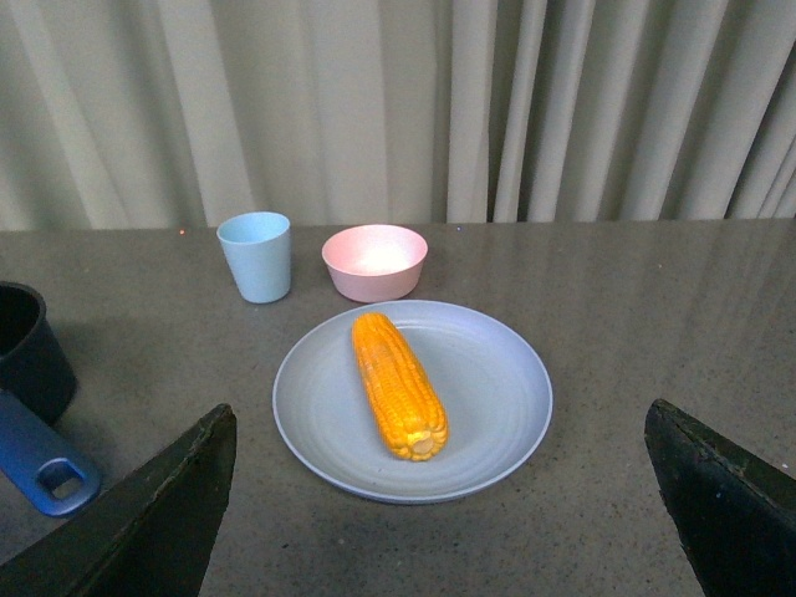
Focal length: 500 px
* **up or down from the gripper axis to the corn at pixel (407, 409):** Down.
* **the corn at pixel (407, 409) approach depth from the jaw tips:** 8 in.
